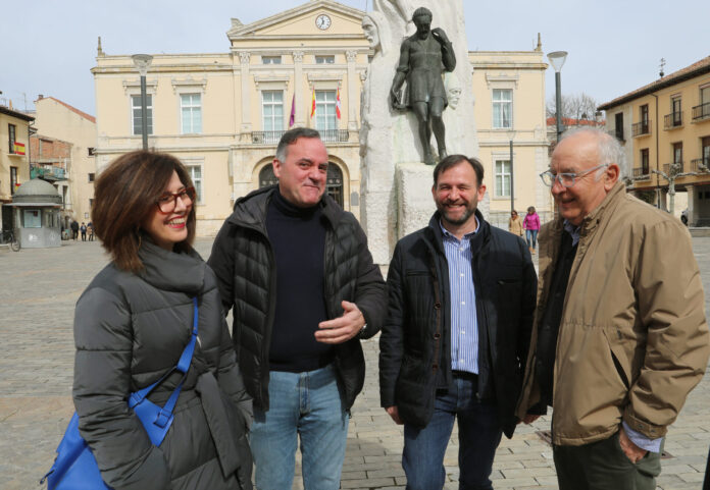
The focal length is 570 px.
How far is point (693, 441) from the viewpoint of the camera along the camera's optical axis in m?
3.80

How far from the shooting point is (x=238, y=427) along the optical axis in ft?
6.39

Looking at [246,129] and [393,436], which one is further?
[246,129]

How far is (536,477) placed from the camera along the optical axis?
11.0 ft

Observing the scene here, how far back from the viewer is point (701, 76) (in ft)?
124

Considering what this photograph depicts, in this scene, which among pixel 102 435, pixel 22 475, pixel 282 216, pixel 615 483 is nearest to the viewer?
pixel 102 435

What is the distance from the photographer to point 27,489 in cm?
331

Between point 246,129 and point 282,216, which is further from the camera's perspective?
point 246,129

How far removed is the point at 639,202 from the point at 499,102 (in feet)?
130

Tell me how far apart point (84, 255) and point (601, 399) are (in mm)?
24643

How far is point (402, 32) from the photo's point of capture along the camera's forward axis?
27.1 ft

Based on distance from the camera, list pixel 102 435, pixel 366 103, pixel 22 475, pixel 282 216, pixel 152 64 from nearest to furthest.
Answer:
pixel 102 435 → pixel 282 216 → pixel 22 475 → pixel 366 103 → pixel 152 64

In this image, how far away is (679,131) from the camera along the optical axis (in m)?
40.2

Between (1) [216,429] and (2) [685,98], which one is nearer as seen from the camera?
(1) [216,429]

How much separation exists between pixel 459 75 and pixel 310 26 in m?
33.1

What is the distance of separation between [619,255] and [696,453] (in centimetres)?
250

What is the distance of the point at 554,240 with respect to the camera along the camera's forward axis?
2.30 metres

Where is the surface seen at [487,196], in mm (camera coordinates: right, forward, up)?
(2044, 8758, 758)

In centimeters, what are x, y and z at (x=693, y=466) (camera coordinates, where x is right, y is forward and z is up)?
(205, 343, -134)

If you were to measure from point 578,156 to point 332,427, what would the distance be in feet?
4.95

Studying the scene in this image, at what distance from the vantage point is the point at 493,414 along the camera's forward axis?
2.51 m

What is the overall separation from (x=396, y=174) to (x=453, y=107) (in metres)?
1.34

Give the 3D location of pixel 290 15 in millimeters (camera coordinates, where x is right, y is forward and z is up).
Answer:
(-4367, 38156, 15473)
